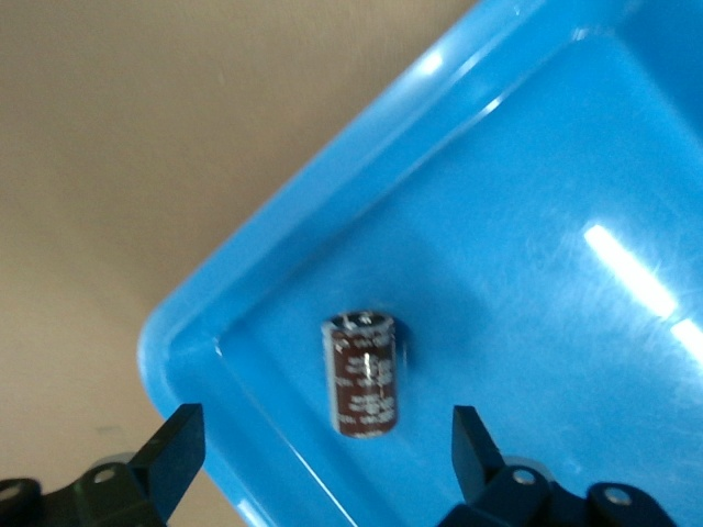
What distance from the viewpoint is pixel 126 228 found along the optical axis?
0.218 meters

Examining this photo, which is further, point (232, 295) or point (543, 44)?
point (232, 295)

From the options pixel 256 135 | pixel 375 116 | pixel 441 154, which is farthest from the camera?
pixel 256 135

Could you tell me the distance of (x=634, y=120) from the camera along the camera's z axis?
0.151 m

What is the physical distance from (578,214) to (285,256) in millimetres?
116

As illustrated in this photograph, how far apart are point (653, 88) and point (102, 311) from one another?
272 mm

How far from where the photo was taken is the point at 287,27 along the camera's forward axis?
177mm

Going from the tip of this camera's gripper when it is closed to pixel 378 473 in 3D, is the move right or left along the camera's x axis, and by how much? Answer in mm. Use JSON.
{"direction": "right", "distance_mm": 22}

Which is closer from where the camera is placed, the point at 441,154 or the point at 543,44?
the point at 543,44

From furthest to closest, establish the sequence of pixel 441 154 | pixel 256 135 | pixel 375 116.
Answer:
pixel 256 135 > pixel 441 154 > pixel 375 116

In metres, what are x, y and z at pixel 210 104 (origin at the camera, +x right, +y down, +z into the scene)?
(-0.066, -0.074, 0.193)

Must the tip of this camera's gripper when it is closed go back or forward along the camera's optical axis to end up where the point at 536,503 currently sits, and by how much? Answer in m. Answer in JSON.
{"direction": "back", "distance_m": 0.069}

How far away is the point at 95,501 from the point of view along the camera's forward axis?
9.4 centimetres

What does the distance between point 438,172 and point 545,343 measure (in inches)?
3.23

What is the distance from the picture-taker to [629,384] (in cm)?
16.9

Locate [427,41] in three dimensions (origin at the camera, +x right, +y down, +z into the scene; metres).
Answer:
(0.028, -0.088, 0.164)

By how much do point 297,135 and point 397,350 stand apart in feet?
0.342

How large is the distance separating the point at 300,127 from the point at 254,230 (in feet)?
0.171

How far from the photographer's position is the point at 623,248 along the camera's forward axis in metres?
0.160

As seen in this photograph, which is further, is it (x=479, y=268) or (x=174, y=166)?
(x=174, y=166)

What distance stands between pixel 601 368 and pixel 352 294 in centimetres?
10.7

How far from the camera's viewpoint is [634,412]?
171mm

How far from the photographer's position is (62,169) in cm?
22.1

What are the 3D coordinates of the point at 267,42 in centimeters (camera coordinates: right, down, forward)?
(-3.7, -9.7, 18.1)

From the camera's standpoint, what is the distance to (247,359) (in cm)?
21.0

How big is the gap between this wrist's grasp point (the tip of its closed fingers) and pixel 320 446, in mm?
54

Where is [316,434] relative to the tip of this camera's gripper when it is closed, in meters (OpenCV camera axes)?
(-0.009, 0.020, 0.046)
